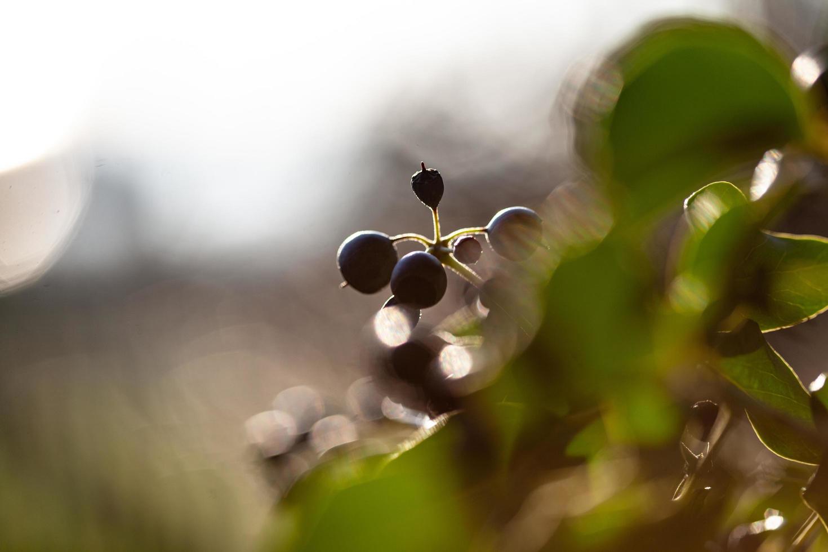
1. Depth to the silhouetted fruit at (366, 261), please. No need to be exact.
~4 inches
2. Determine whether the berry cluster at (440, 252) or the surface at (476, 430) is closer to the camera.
the surface at (476, 430)
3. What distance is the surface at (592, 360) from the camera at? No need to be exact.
~2 inches
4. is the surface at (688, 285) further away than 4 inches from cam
no
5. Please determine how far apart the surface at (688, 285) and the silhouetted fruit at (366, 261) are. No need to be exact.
~2 inches
